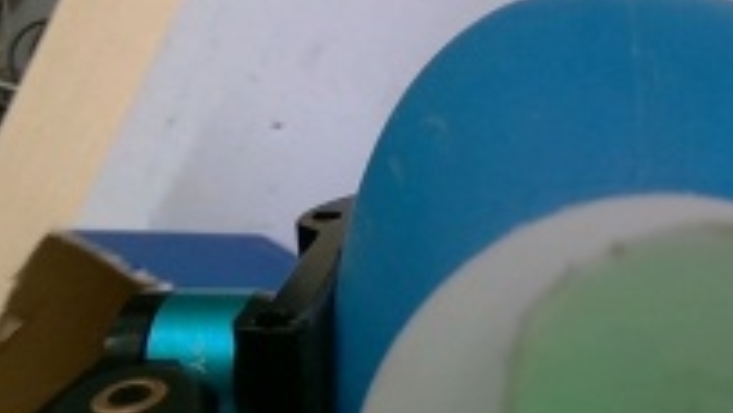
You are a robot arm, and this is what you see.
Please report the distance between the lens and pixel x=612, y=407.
2.3 inches
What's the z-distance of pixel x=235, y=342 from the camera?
3.5 inches
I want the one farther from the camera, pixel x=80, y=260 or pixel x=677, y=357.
pixel x=80, y=260
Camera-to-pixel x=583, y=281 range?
2.3 inches
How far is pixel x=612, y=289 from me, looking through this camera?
2.3 inches
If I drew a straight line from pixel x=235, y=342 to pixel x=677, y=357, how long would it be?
1.9 inches
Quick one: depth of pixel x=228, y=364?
3.5 inches
